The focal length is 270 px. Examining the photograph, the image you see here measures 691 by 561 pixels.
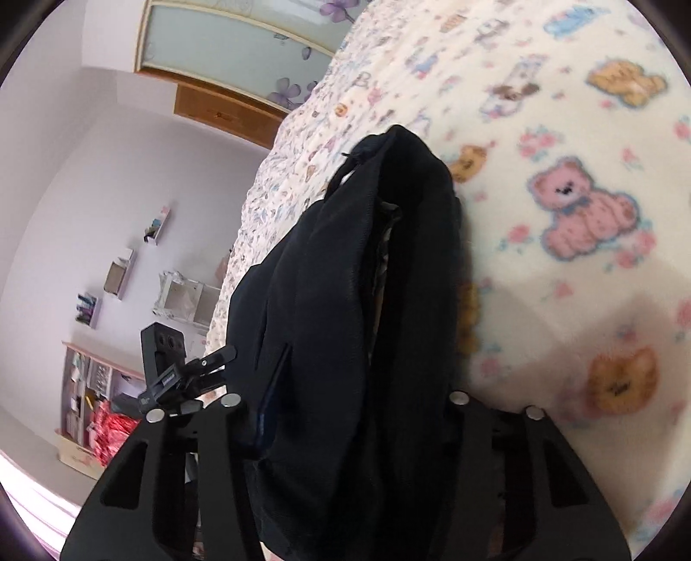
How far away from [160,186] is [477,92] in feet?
10.076

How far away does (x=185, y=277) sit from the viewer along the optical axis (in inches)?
77.61

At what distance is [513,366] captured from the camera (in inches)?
2.74

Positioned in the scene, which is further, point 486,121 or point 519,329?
point 486,121

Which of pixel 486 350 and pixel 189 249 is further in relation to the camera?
pixel 189 249

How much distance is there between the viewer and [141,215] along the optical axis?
2038 millimetres

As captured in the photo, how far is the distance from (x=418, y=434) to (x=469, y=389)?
0.97 inches

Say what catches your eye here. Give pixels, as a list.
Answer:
- pants (346, 311)
- cluttered desk (95, 389)

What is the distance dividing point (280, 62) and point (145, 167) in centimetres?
186.7

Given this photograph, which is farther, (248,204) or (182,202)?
(182,202)

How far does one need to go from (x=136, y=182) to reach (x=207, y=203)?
0.908m

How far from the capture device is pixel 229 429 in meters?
0.062

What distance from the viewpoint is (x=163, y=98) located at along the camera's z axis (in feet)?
6.844

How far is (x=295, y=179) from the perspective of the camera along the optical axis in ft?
1.709

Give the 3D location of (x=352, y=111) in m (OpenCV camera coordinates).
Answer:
(0.009, -0.237, 0.318)

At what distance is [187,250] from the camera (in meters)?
2.253

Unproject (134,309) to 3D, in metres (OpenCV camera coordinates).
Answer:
(-1.883, 0.254, 1.818)

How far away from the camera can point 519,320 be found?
7.3cm
